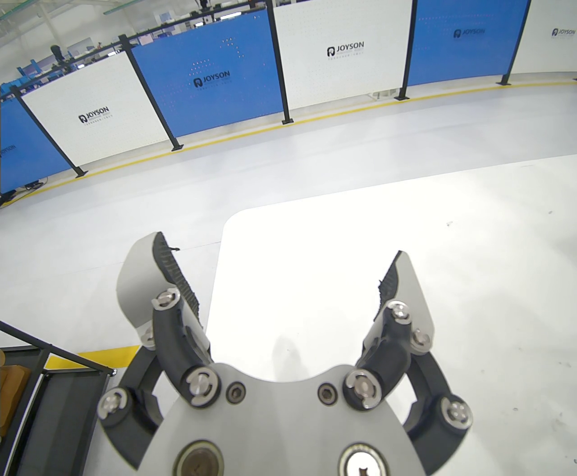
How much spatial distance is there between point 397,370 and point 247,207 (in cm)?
164.2

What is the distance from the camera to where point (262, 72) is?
2.229 meters

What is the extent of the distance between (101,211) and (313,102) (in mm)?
2534

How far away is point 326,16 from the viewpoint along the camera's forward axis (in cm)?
185.3

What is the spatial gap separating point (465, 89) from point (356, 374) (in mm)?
3724

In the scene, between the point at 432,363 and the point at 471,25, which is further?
the point at 471,25

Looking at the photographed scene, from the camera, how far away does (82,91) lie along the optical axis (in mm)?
2266

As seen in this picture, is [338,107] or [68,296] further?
[338,107]

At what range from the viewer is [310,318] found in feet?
0.908

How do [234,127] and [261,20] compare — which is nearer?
[261,20]

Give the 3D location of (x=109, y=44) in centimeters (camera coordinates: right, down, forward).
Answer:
(-178.9, -207.6, 202.9)

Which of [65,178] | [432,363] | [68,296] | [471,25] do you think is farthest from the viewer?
[65,178]

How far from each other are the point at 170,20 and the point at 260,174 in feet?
6.274

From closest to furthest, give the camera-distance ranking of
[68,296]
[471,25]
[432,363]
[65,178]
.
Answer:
1. [432,363]
2. [68,296]
3. [471,25]
4. [65,178]

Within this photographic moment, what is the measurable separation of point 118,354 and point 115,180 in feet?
7.571

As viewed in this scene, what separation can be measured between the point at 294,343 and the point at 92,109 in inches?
141.22

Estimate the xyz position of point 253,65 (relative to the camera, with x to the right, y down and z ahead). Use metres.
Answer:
(-0.285, -1.862, 2.181)

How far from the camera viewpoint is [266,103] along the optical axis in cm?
246.4

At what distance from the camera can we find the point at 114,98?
7.800 ft

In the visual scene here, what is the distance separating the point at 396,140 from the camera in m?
1.855

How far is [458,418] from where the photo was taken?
0.061 m

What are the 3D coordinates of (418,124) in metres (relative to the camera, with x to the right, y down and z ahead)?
(1.304, -1.132, 1.975)

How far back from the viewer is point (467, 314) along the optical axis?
0.244 meters
